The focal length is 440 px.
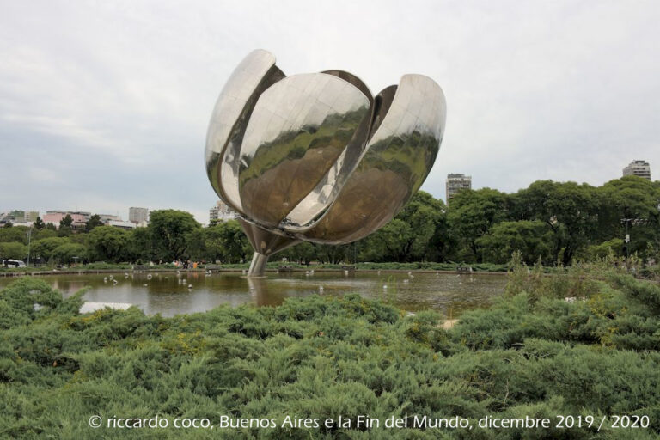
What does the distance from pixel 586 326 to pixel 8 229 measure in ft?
238

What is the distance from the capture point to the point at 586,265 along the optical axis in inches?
451

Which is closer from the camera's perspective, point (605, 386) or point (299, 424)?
point (299, 424)

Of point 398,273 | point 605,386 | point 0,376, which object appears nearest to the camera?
point 605,386

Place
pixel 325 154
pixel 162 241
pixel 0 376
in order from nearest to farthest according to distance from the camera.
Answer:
pixel 0 376 → pixel 325 154 → pixel 162 241

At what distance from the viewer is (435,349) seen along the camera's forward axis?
5.10 meters

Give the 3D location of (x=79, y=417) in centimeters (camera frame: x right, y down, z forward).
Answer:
(-175, 138, 310)

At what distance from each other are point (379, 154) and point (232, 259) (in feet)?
135

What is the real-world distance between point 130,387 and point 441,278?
90.3 ft

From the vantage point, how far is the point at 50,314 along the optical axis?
622 centimetres

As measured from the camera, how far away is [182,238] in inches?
1948

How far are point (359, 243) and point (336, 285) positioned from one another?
24.5 meters

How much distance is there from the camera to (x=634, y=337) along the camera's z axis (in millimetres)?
4500

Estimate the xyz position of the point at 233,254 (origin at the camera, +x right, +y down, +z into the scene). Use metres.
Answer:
(-10.49, 3.78, 47.97)

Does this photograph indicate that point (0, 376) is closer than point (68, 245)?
Yes

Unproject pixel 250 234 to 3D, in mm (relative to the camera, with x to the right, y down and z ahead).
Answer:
(-3115, 556, 17328)

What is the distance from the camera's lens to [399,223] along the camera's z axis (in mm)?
43500

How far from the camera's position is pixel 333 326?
17.6 ft

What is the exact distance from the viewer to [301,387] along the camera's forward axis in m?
3.29

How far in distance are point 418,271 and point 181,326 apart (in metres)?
33.6

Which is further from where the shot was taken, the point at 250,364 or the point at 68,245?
the point at 68,245

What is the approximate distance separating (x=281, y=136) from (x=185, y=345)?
7435mm

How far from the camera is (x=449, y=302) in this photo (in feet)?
48.5
